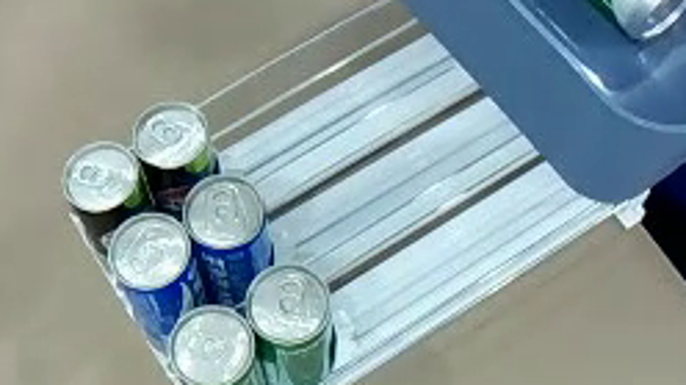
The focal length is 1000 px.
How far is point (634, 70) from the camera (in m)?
0.520
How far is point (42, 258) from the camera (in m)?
0.764
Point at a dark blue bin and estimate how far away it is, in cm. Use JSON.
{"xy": [615, 109], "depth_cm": 42.7}
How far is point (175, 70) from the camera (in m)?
0.819
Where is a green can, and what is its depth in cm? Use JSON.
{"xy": [289, 300], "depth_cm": 59.7}
